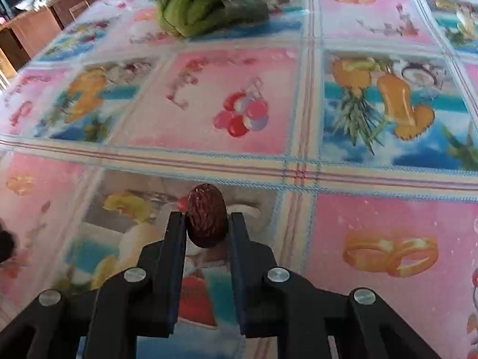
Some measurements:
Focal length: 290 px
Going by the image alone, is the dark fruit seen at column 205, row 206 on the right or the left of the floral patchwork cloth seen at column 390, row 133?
left
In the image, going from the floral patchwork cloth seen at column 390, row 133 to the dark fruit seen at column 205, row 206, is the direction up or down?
down
